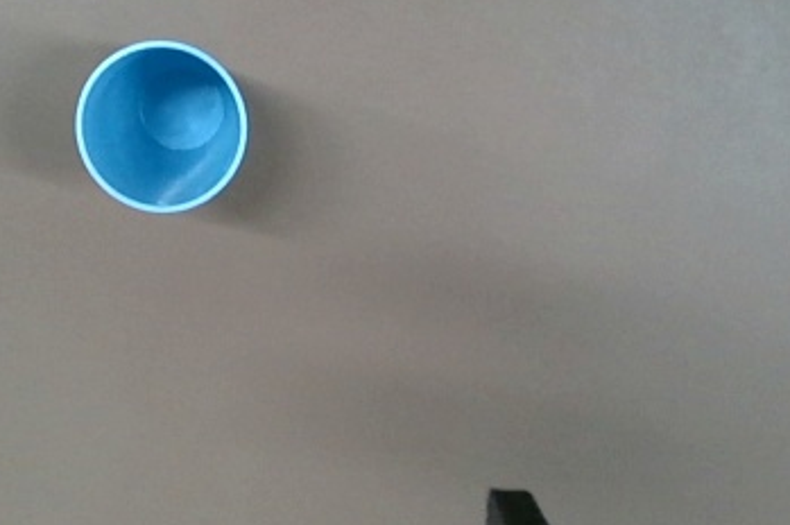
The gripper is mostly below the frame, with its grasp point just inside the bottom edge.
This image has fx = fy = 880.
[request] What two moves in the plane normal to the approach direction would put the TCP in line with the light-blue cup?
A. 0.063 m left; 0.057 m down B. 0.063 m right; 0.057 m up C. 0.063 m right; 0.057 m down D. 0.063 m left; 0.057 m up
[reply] D
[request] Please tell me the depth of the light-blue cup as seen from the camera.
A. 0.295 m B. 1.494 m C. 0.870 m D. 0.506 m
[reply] D
